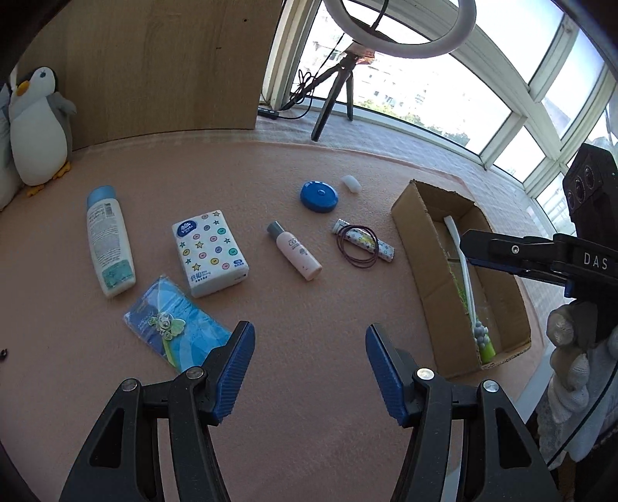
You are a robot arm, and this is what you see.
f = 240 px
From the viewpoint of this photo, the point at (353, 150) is 41.3 centimeters away.
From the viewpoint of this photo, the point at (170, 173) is 26.9 centimeters away.
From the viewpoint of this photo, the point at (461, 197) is 32.8 centimeters away.
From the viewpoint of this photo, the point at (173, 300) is 18.5 centimeters away.
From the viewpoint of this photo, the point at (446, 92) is 51.3 centimeters away.
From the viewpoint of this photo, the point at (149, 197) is 23.9 centimeters away.
